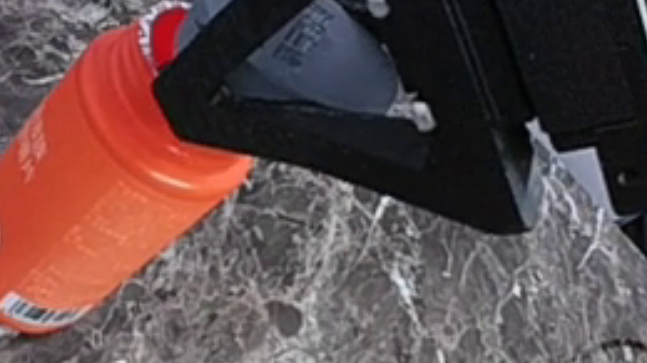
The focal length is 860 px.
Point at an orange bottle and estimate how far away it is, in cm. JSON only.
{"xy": [95, 187], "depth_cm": 20.1}
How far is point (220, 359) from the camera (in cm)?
29.7
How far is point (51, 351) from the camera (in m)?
0.255
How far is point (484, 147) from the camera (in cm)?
13.5
